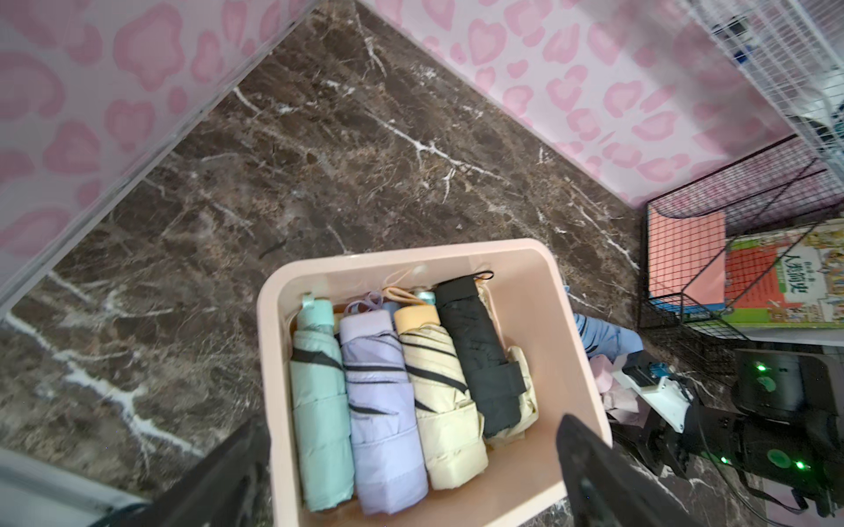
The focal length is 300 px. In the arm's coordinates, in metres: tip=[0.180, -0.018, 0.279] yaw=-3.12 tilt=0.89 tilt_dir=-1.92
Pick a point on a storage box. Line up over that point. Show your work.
Storage box: pixel (520, 485)
Going straight down, the gripper lands at: (327, 397)
Error right in the picture ~ 0.170 m
Error up in the picture ~ -0.072 m
Picture right, in the arm's axes = (cos(yaw), sin(yaw)) = (cos(-3.12), sin(-3.12)) = (-1.000, -0.022)
Picture up, in the arm's axes = (-sin(yaw), cos(yaw)) = (0.022, -1.000)
Move = error right * picture right + error up * picture up = 0.170 * (-1.000, -0.022) + (-0.072) * (0.022, -1.000) = (-0.172, 0.068) m
Goal = tip + move = (0.180, -0.018) + (-0.172, 0.068) = (0.008, 0.050) m
Distance to move = sqrt((-0.172)**2 + 0.068**2) = 0.185 m
Lined up before moving (within 0.02 m)? 0.185 >= 0.02, so no
